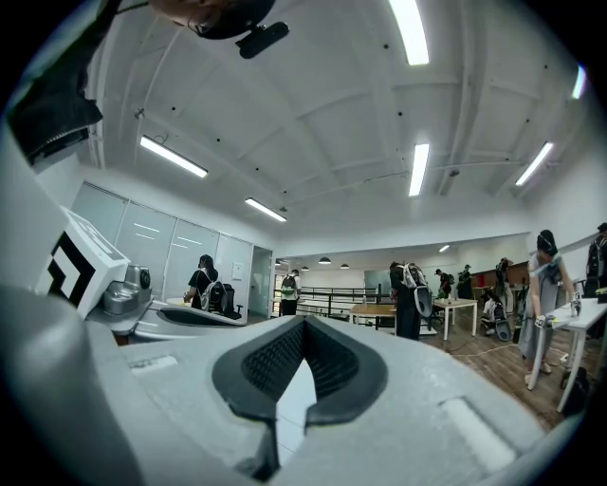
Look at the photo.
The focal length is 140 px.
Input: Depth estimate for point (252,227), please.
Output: 4.159 meters
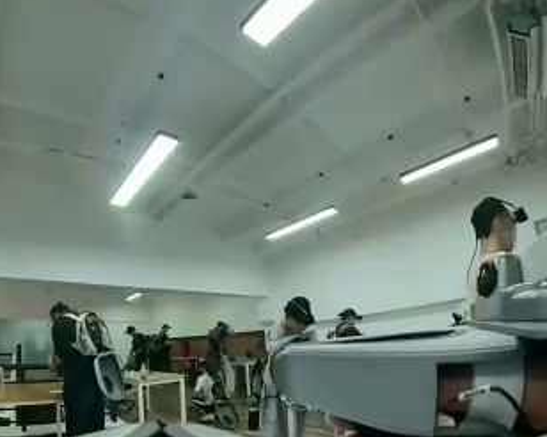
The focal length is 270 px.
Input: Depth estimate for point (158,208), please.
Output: 4.016 meters
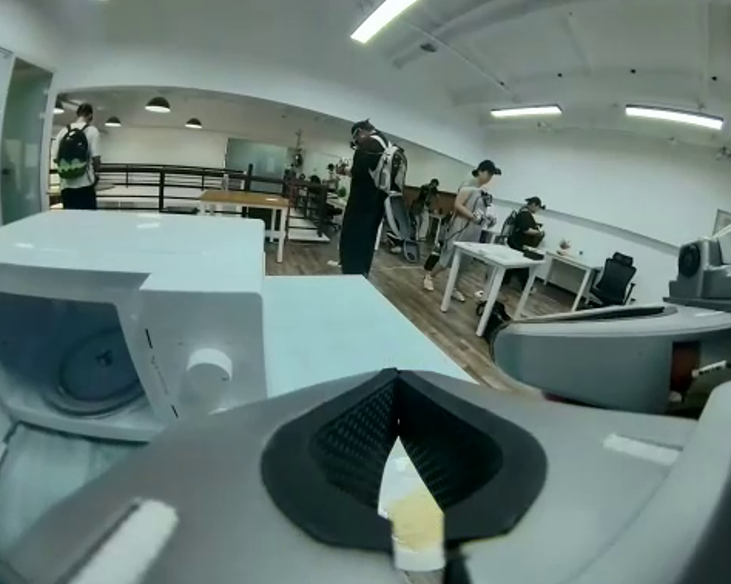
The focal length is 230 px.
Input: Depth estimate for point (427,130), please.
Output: 3.675 meters
